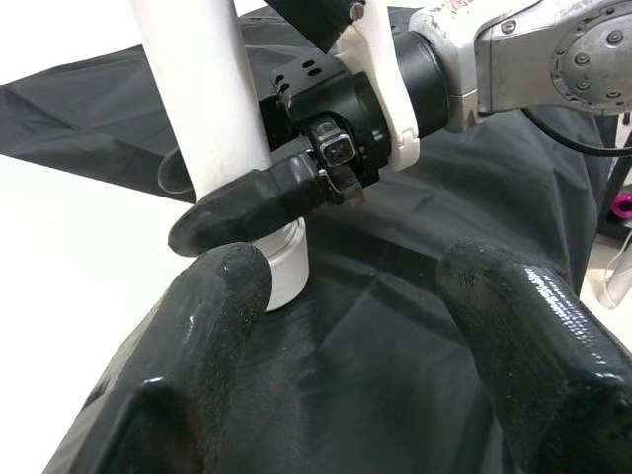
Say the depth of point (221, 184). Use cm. 15.1 cm
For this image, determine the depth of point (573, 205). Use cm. 25.9 cm
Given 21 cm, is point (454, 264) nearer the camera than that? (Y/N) Y
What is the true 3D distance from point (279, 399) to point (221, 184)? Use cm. 9.0 cm
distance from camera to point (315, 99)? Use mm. 150 mm
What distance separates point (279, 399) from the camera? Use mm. 164 mm
